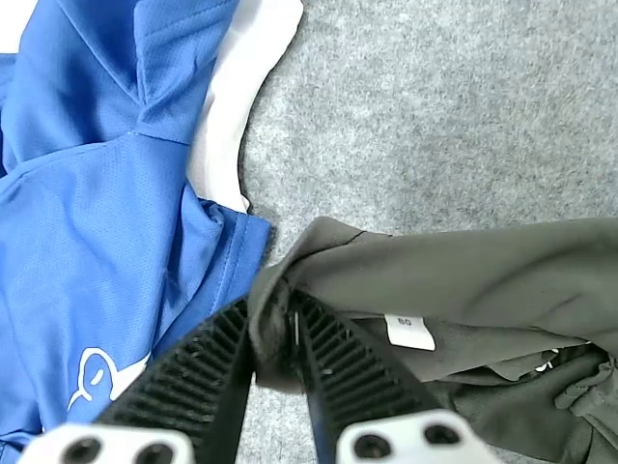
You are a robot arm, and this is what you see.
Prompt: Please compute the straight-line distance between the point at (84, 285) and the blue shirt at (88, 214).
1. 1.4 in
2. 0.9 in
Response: 1

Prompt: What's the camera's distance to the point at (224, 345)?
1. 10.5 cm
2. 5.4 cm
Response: 1

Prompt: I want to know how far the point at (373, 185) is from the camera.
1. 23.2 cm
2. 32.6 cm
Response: 1

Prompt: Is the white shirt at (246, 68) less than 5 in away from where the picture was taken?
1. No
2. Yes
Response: 1

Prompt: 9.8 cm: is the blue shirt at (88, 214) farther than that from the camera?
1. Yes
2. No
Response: 1

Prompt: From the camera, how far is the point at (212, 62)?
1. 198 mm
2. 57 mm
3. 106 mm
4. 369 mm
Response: 1

